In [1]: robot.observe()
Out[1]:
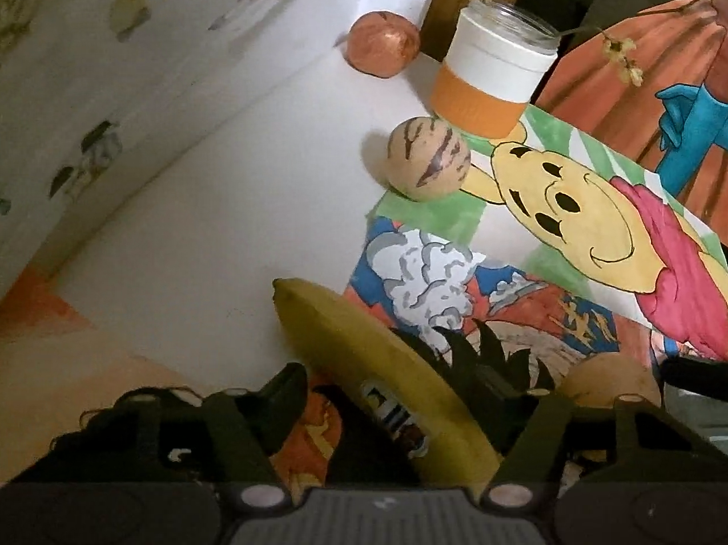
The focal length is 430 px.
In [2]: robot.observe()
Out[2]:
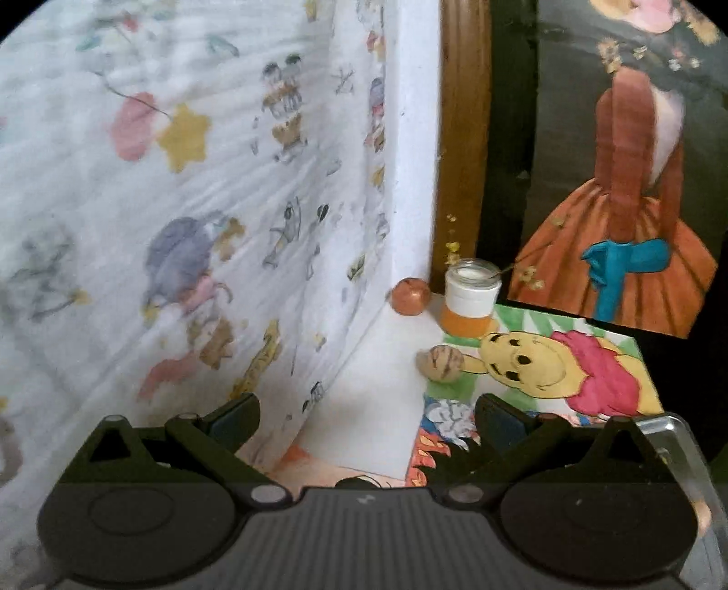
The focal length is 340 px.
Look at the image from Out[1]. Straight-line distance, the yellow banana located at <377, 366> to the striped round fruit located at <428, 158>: 12.8 centimeters.
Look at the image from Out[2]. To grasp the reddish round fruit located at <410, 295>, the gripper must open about 7.0 centimeters.
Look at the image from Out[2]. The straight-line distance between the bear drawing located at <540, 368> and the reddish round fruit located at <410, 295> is 23.7 centimeters.
